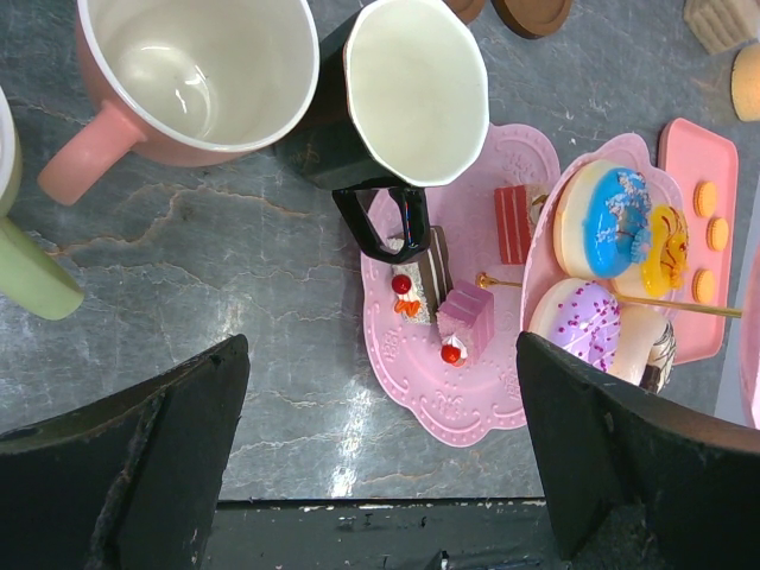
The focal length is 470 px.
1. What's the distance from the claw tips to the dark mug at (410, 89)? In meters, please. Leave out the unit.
0.164
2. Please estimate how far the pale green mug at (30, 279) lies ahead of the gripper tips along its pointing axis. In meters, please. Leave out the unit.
0.017
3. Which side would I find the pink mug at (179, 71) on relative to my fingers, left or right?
left
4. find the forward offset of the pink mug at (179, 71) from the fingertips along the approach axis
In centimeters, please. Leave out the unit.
16.2
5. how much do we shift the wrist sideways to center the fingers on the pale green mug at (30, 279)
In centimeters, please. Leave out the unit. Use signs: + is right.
-11.3
